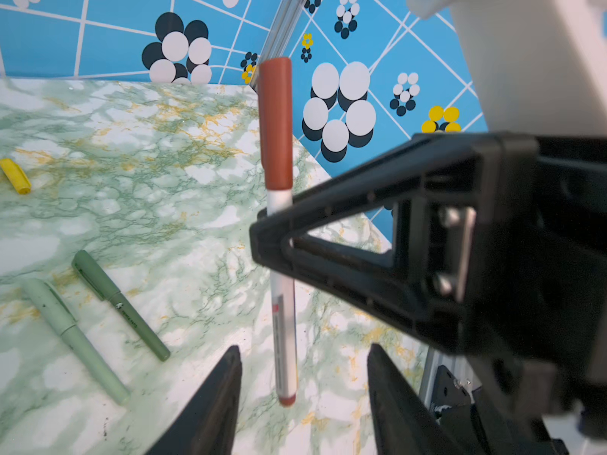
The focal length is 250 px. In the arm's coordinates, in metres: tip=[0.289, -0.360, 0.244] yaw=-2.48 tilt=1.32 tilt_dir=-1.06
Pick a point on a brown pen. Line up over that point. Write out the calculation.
Brown pen: at (285, 315)
Spot straight below the gripper: (174, 441)
Gap right in the image ≈ -0.005 m, ignoring height (the point only appears right of the landing spot because of the viewpoint)
Gap up in the image ≈ 0.016 m
Image right, in the arm's axes = (cos(yaw), sin(yaw)) = (cos(-2.48), sin(-2.48)) = (-0.789, -0.614)
Image up, in the arm's axes = (-sin(yaw), cos(yaw)) = (0.614, -0.789)
Move = gap right · image right + gap up · image up = -0.005 · (-0.789, -0.614) + 0.016 · (0.614, -0.789) = (0.014, -0.010) m
Goal = tip + move = (0.289, -0.360) + (0.014, -0.010) = (0.303, -0.370) m
Length of the move = √(0.014² + (-0.010)²) = 0.017 m
Lined up to begin with (within 0.02 m)? 0.017 < 0.02, so yes
